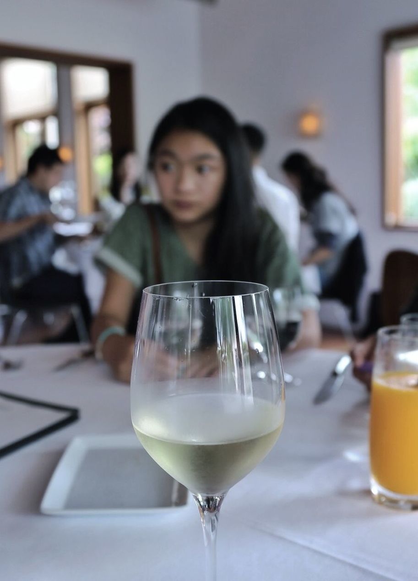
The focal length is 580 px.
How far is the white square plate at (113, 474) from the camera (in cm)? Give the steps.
Opposite edges: (42, 497), (188, 494)
Actual span across the line of sight ≈ 15.1 cm
Span in pixels = √((188 − 42)² + (497 − 494)²) = 146 px
Depth = focal length × actual span / span in pixels = 580 × 15.1 / 146 = 60.0 cm
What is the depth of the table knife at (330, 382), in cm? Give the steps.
Opposite edges: (349, 355), (315, 405)
Actual span across the line of sight ≈ 9.4 cm
Span in pixels = √((349 − 315)² + (405 − 355)²) = 60 px
Depth = focal length × actual span / span in pixels = 580 × 9.4 / 60 = 90.9 cm
